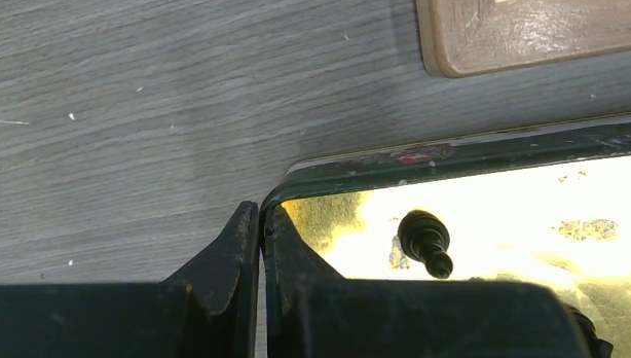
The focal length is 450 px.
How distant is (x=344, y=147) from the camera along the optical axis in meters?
0.190

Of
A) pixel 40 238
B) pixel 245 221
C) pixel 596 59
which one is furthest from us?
pixel 40 238

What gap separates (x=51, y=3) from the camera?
0.182m

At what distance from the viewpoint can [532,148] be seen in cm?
14.0

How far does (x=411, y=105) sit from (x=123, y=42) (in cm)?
12.6

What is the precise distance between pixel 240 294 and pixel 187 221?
135 millimetres

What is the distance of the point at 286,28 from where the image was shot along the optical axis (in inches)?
7.10

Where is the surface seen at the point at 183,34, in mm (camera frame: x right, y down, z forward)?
(-57, -62, 183)

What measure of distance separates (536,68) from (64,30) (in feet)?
0.652

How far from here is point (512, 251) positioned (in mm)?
193

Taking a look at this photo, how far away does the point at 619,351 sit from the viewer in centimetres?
19.9

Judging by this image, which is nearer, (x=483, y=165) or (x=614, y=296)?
(x=483, y=165)

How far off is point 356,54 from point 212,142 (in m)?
0.072

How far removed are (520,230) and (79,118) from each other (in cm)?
19.7

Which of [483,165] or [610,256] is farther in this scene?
[610,256]

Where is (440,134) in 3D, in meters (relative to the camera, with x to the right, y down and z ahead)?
(0.050, -0.018, 0.187)

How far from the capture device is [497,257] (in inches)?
7.62

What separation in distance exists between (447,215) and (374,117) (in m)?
0.050

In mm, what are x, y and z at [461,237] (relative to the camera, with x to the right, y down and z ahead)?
(60, 24, 193)

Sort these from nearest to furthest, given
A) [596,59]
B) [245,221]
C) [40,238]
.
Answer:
[245,221]
[596,59]
[40,238]

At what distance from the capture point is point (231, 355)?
2.20 inches

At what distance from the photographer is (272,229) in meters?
0.114
